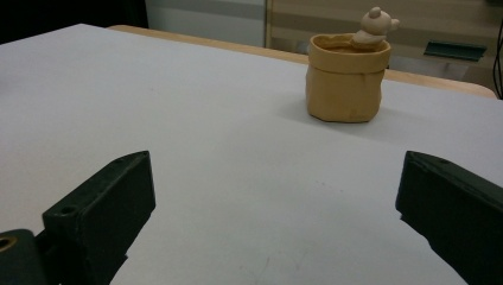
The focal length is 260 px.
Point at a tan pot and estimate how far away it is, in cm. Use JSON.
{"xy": [344, 75], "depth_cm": 23.9}
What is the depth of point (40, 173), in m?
0.217
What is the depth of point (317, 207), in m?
0.191
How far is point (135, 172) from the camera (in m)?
0.080
